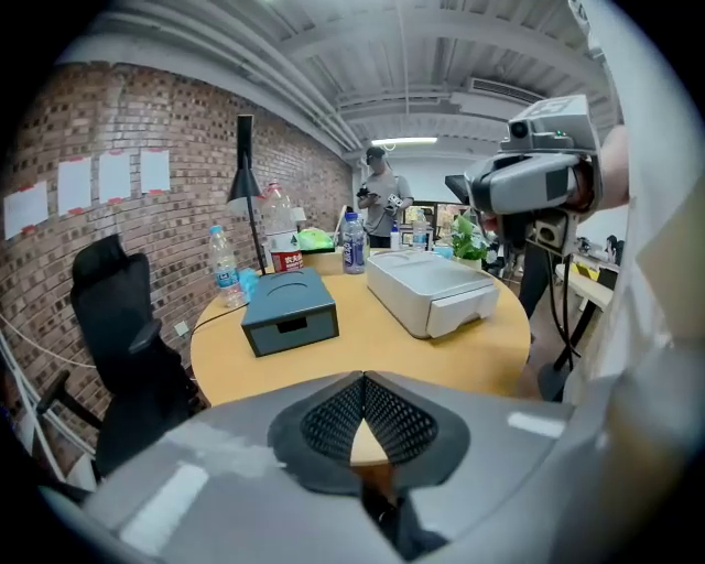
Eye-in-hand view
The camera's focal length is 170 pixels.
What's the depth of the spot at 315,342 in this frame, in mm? 266 millimetres
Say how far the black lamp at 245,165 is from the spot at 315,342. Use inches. 19.9 inches
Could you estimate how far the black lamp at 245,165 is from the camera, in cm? 36.0 centimetres
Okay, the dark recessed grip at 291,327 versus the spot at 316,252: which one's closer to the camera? the dark recessed grip at 291,327
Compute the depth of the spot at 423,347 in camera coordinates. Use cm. 23.7 centimetres
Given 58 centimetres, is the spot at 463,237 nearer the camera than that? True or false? true
